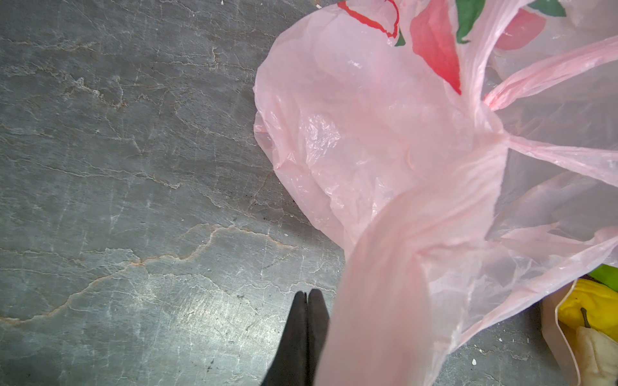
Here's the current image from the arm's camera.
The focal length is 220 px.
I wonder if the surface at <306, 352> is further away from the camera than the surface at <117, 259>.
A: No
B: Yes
A

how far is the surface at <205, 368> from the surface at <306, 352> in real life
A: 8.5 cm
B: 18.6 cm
B

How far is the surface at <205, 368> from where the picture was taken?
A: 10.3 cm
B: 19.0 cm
B

